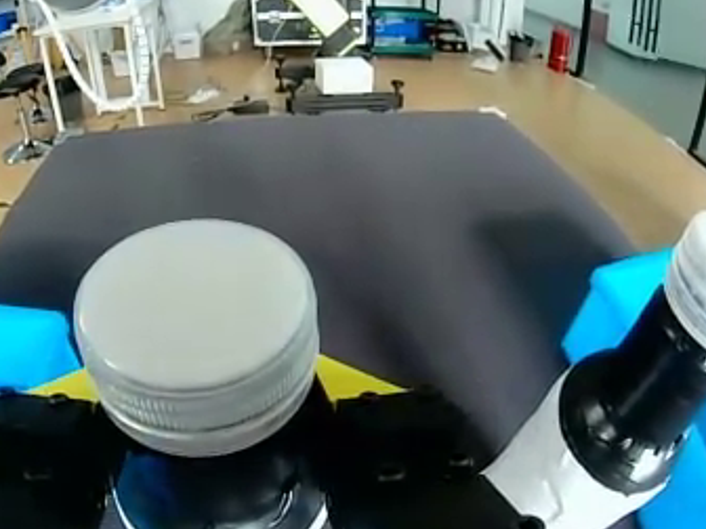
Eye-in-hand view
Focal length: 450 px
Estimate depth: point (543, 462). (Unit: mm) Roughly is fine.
134
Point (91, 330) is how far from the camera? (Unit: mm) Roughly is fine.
65
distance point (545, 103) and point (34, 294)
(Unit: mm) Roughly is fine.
3397
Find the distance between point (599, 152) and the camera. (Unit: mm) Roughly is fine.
2440
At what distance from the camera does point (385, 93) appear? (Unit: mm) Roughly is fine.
2392
